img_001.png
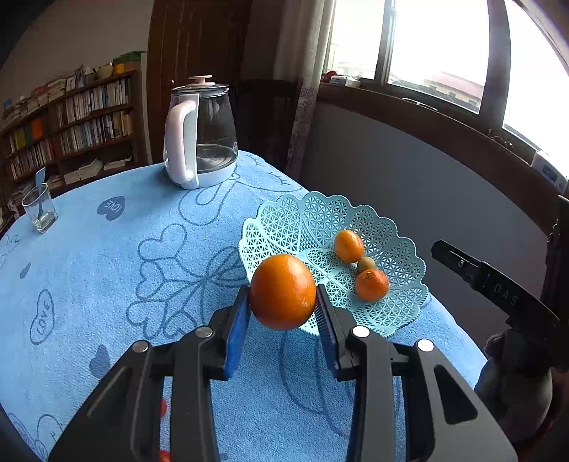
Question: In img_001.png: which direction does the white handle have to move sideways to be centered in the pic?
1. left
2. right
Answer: 2

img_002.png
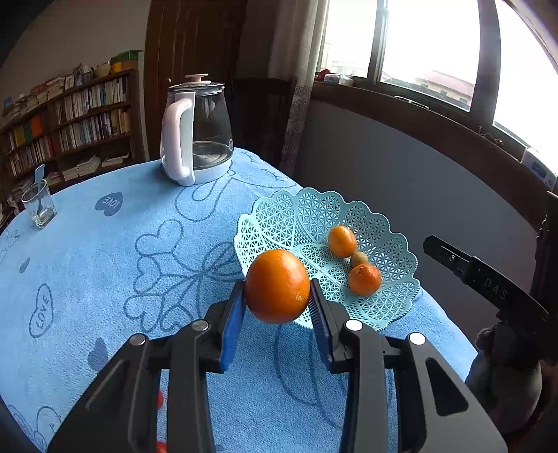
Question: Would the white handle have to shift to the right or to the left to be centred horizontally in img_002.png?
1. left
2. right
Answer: 2

